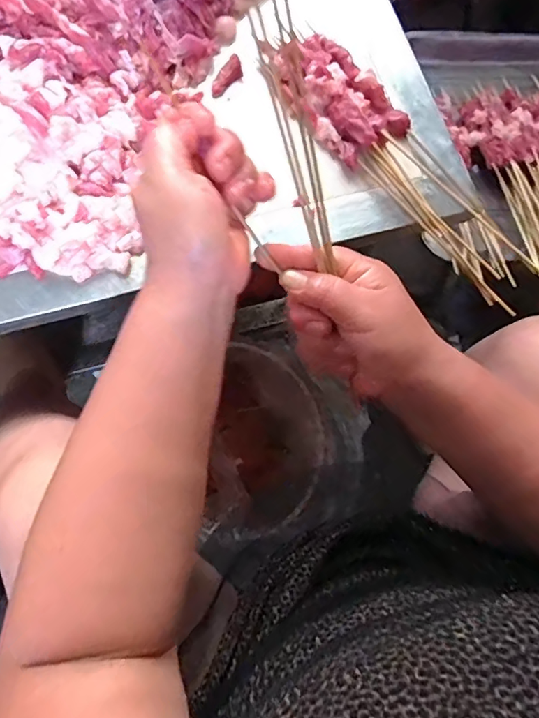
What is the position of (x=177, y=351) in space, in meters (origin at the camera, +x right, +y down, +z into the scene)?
(-0.050, -0.006, 0.253)

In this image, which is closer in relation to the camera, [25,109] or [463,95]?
[25,109]

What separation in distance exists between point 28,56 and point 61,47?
0.026 meters

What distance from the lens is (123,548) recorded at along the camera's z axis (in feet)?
0.768

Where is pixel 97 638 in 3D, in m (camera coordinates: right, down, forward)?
(-0.080, 0.126, 0.228)

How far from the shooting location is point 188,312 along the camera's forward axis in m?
0.253

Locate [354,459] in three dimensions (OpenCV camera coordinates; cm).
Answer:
(9.8, 11.6, 60.9)

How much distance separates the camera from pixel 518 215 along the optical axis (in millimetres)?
580

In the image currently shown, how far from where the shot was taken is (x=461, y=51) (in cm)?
63.7

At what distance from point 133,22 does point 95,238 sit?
184mm

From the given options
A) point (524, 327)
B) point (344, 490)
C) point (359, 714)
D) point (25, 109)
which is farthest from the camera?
point (344, 490)

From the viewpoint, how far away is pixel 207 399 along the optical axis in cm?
26.2

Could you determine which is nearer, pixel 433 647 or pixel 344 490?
pixel 433 647

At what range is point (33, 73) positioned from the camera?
326mm

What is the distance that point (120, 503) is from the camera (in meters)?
0.235

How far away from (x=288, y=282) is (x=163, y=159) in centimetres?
11.6

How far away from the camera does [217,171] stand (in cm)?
26.7

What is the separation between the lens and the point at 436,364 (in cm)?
31.8

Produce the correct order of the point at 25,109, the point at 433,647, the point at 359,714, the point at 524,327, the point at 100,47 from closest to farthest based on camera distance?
the point at 359,714 < the point at 433,647 < the point at 25,109 < the point at 100,47 < the point at 524,327

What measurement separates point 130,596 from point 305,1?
510mm

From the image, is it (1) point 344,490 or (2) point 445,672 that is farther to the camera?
(1) point 344,490

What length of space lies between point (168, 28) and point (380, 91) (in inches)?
7.27

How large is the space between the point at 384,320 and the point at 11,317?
0.874 ft
